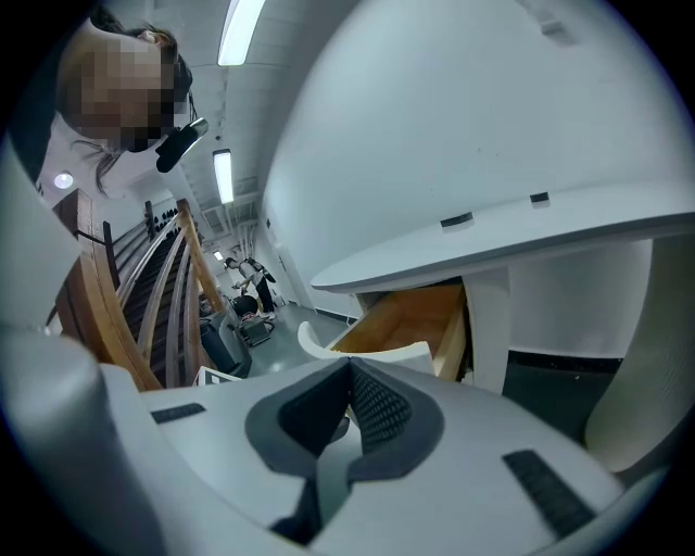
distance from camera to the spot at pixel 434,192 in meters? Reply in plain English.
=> The camera is separated from the spot at pixel 434,192 by 0.63 m.
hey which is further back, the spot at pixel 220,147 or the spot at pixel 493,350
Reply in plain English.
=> Of the spot at pixel 220,147 and the spot at pixel 493,350, the more remote from the camera is the spot at pixel 220,147.
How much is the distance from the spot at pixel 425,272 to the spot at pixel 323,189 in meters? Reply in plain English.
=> A straight line from the spot at pixel 425,272 to the spot at pixel 323,189 would be 1.31 m long.
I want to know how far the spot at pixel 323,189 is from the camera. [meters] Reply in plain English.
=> The image puts the spot at pixel 323,189 at a depth of 1.22 m.
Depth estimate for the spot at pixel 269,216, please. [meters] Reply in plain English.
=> In this image, the depth of the spot at pixel 269,216 is roughly 2.58 m.
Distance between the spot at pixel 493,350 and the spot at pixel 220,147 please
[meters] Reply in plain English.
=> A string stretched from the spot at pixel 493,350 to the spot at pixel 220,147 would measure 2.84 m.
